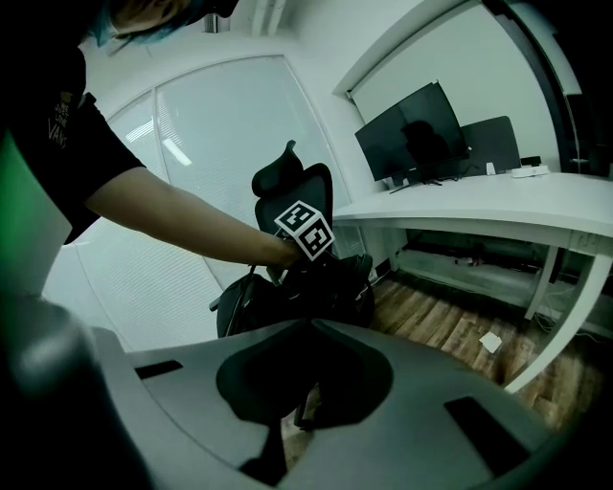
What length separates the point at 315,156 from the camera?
105.6cm

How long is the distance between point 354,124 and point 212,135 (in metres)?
1.23

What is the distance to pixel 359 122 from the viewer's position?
111.9cm

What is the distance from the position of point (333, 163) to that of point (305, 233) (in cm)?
111.7

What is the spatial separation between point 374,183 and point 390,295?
3.383 ft

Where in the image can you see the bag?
(329, 286)

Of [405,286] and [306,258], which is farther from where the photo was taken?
[405,286]

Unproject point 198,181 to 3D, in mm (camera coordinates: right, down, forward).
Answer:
(-733, -432, 799)

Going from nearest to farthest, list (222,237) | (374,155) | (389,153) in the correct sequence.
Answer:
(222,237) → (389,153) → (374,155)

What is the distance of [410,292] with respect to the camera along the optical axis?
3.389 feet

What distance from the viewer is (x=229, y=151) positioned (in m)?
0.84

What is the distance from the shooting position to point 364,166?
1.19 m

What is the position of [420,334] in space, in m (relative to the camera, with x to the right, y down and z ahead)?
(0.707, 0.557, 0.681)

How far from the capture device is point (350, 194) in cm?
118.2

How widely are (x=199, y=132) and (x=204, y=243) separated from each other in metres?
1.15

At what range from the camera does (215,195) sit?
851 millimetres

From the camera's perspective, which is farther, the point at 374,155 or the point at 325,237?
the point at 374,155

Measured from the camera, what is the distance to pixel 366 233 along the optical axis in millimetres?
1305
